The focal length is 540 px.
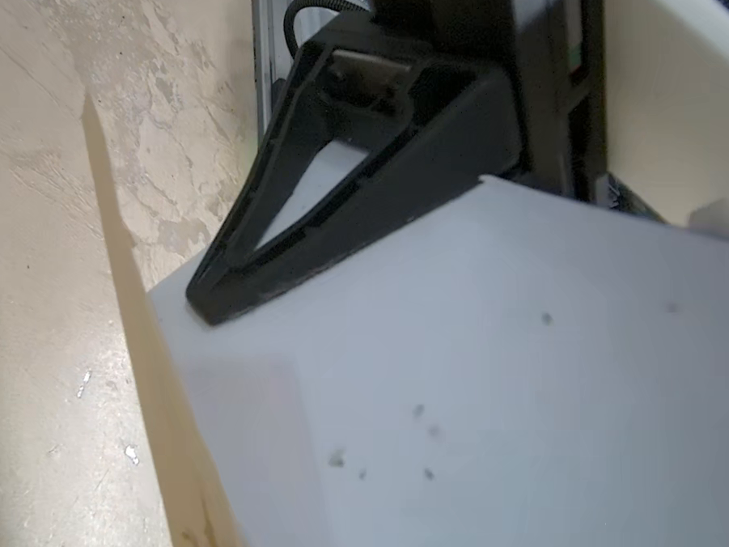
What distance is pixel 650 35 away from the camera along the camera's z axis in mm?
119

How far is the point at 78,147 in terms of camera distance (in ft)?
1.085

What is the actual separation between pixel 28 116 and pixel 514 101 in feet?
1.019

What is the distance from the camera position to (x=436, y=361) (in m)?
0.108

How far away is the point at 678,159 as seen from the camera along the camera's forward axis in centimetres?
12.6

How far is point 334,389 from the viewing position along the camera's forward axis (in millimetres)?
109

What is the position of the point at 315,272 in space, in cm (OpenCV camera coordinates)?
(-1.3, 0.0, 13.2)

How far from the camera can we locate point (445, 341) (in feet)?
0.363

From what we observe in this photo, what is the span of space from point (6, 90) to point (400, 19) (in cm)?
28.5

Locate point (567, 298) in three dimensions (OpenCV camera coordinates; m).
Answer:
(0.035, 0.004, 0.108)

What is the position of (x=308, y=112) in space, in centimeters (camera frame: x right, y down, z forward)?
(-1.6, -4.0, 14.6)

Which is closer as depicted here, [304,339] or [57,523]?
[304,339]

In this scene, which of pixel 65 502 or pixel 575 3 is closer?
pixel 575 3

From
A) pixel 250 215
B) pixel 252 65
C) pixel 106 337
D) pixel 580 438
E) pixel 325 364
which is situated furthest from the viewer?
pixel 252 65

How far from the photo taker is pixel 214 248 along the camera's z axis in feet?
0.451

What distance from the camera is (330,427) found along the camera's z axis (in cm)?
10.2

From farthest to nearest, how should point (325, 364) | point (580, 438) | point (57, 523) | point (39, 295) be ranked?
point (39, 295) → point (57, 523) → point (325, 364) → point (580, 438)

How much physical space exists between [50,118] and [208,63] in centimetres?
16.3

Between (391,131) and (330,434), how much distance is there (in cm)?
6.4

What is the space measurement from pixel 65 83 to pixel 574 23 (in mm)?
331

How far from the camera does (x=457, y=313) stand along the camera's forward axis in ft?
0.375

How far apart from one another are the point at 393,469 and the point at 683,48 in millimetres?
88
